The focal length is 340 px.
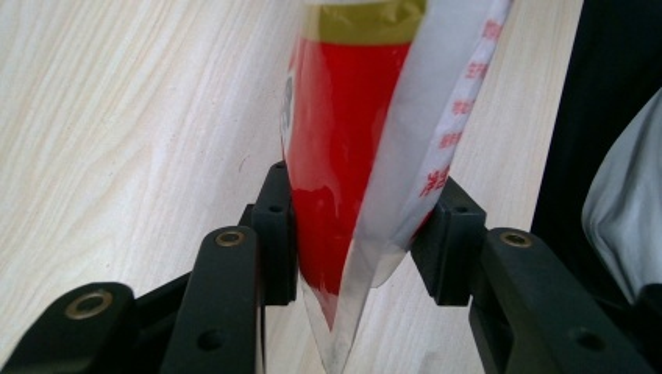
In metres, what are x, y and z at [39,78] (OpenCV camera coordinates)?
(-0.185, -0.069, 0.214)

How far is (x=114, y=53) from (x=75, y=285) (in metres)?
0.15

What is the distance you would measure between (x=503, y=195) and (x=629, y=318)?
160 millimetres

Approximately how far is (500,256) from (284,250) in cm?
4.8

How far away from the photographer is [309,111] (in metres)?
0.07

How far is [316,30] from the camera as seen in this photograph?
0.06 m

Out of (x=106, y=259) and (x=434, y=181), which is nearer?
(x=434, y=181)

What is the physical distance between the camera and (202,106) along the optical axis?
0.704 ft

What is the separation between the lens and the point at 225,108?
0.21 m

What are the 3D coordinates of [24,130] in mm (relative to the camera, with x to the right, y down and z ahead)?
(-189, -35, 207)

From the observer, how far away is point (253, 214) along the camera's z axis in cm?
8.3

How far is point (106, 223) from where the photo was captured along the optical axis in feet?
0.65

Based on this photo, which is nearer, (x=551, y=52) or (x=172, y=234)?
(x=172, y=234)

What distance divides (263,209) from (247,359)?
0.134 feet

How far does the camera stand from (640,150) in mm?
267

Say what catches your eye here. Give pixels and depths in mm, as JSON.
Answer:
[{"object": "pouch", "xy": [352, 141], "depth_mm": 66}]

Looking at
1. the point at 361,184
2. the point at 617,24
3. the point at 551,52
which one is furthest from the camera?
the point at 617,24

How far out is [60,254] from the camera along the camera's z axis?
19.4 centimetres
